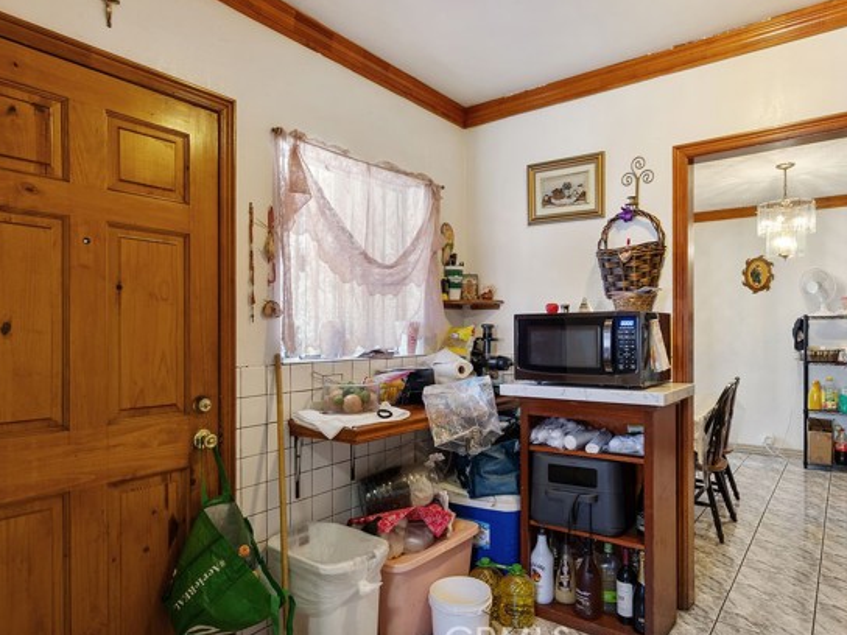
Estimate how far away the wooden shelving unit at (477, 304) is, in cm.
298.8
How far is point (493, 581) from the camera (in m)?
2.23
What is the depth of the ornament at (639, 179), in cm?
246.3
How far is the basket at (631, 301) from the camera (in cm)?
231.0
